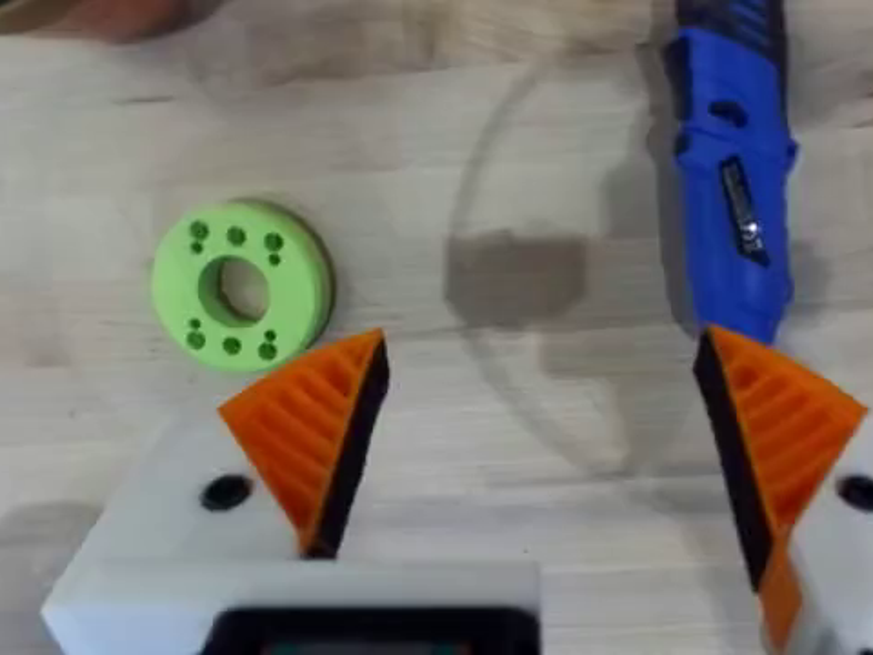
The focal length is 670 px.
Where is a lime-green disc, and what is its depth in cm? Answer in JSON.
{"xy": [246, 230], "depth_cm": 33.1}
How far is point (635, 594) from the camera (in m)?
0.389
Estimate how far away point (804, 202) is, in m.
0.332
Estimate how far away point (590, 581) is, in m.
0.389
